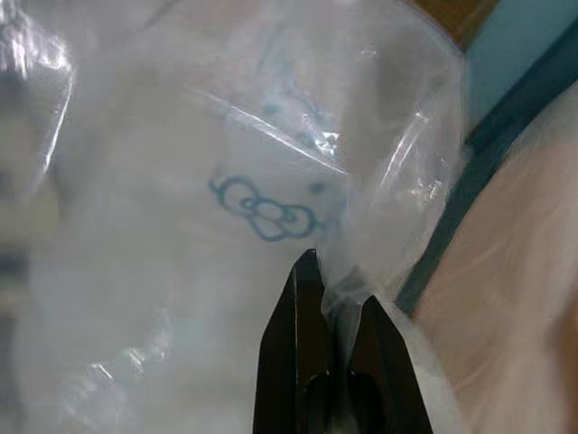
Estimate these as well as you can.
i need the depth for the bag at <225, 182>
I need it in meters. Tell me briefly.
Its depth is about 0.171 meters.

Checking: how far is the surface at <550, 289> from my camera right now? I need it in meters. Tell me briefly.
The depth is 0.425 meters.

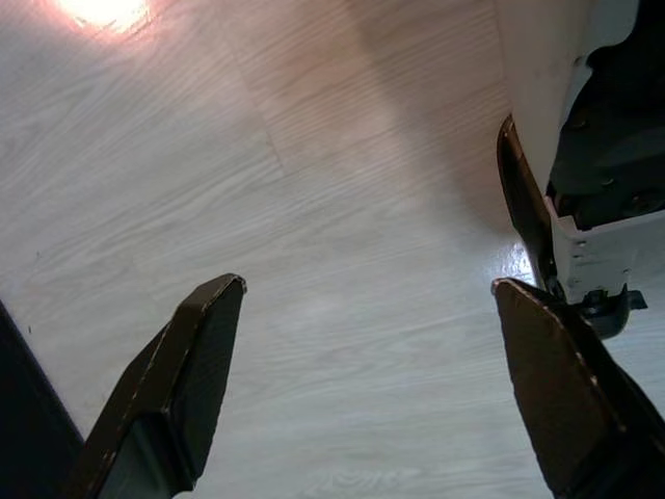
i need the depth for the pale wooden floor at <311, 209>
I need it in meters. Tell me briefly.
Its depth is about 0.499 meters.

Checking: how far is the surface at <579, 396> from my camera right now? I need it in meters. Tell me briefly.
The depth is 0.073 meters.

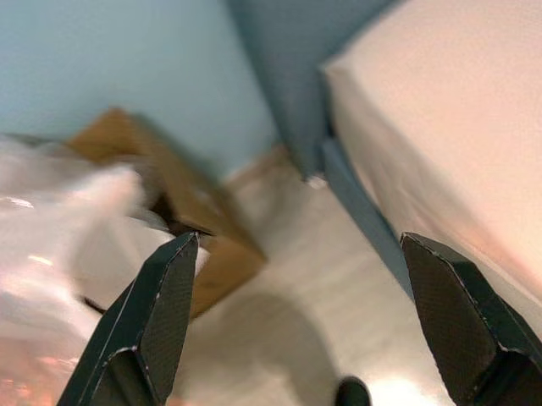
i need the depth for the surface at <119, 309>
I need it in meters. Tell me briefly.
Its depth is about 0.074 meters.

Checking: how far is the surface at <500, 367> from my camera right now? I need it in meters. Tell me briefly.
The depth is 0.067 meters.

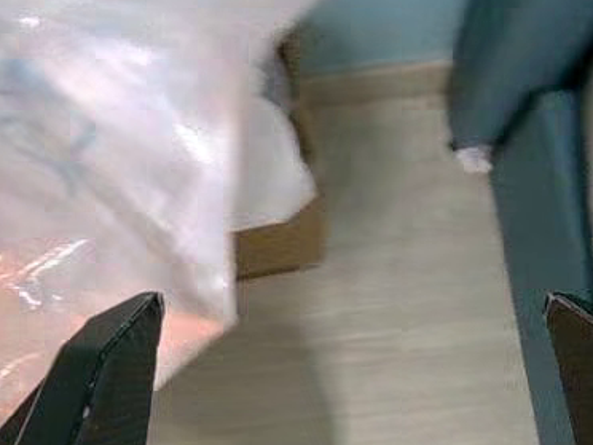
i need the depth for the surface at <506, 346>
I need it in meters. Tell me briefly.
Its depth is about 0.691 meters.

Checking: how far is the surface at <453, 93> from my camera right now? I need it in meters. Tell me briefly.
The depth is 0.757 meters.

